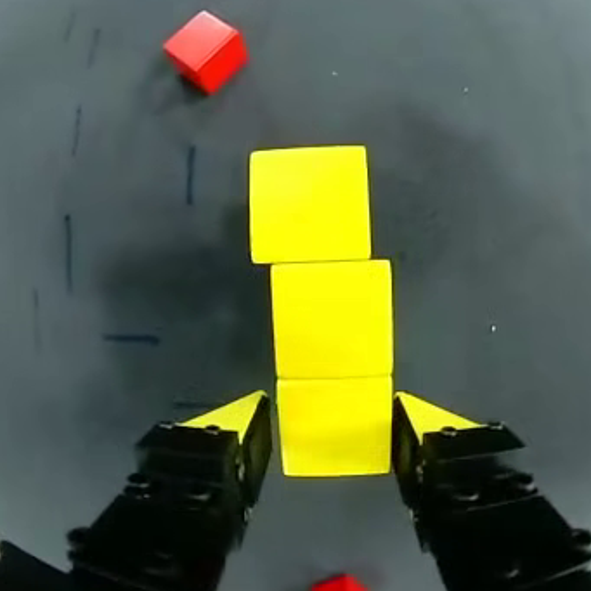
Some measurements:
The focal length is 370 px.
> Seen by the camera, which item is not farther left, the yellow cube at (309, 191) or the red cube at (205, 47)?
the yellow cube
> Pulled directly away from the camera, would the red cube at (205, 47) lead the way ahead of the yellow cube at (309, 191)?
yes
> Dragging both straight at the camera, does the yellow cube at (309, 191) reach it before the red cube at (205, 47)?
yes
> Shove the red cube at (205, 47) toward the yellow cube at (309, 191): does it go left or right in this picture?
right
